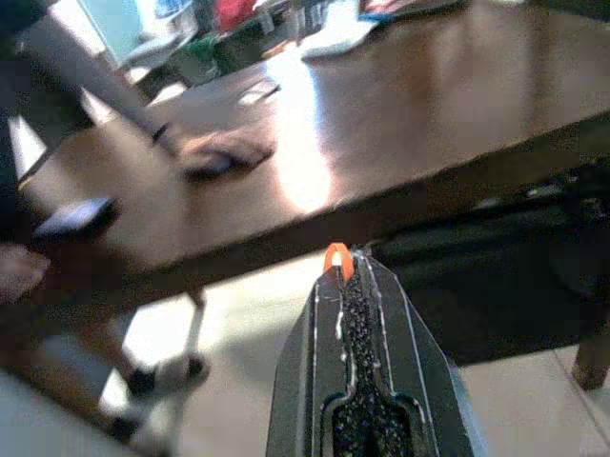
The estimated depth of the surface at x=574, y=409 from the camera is 0.844 meters.
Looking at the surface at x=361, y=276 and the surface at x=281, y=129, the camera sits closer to the surface at x=361, y=276.
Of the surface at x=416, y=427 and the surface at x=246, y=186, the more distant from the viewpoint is the surface at x=246, y=186.
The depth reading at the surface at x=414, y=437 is 0.060 meters.
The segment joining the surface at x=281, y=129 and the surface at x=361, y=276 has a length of 0.553 meters.
